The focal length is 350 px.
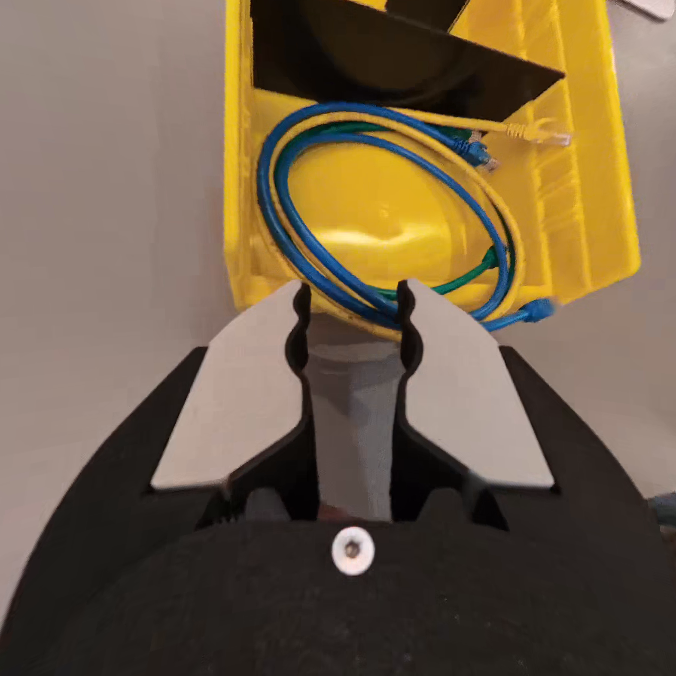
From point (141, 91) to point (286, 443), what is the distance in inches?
9.73

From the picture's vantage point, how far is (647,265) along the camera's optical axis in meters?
0.32

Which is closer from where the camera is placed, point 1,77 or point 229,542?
point 229,542

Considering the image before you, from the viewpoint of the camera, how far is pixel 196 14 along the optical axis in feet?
0.72

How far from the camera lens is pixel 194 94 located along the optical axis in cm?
21.6

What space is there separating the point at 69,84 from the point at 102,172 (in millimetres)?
55

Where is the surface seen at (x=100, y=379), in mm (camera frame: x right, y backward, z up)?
(-127, -198, -21)

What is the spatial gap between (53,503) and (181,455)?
176 mm

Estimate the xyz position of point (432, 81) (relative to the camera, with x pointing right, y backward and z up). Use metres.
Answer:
(0.064, -0.214, 0.172)

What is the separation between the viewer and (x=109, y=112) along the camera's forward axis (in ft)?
0.67

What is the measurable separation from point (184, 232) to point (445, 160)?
0.20 metres

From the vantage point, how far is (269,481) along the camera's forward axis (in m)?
0.07

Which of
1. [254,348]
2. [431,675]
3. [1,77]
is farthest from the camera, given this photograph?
[1,77]

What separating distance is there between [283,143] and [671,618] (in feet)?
0.73

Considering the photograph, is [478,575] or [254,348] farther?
[254,348]

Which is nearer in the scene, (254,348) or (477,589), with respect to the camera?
(477,589)

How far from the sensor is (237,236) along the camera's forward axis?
124mm

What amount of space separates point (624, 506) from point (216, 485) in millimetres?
70

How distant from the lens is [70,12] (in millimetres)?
200

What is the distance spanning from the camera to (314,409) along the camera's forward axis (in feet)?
0.75

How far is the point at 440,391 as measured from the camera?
0.08 m

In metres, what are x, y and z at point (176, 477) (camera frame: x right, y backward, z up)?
(-0.029, -0.067, -0.024)

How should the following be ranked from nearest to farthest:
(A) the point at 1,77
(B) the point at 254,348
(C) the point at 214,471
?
(C) the point at 214,471, (B) the point at 254,348, (A) the point at 1,77
